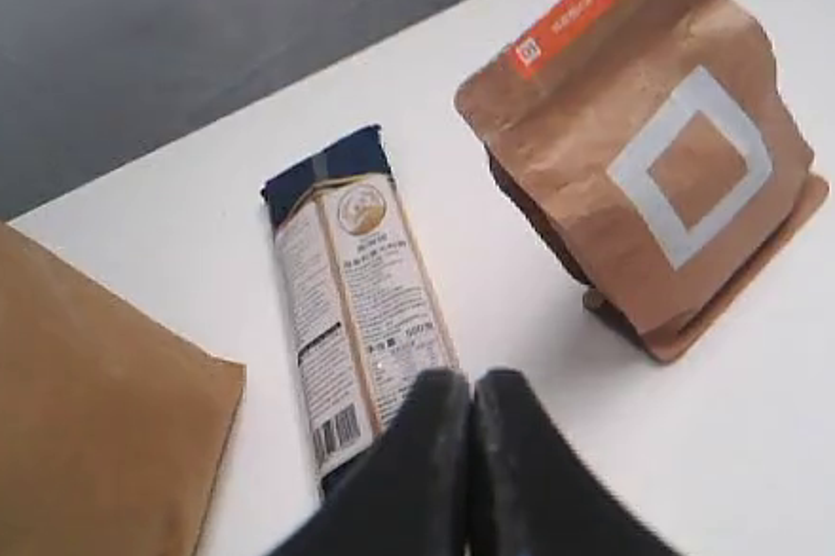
Do you have the bag in sight? Answer in JSON. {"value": true}
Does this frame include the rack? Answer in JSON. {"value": false}
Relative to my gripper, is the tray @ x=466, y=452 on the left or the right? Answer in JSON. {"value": null}
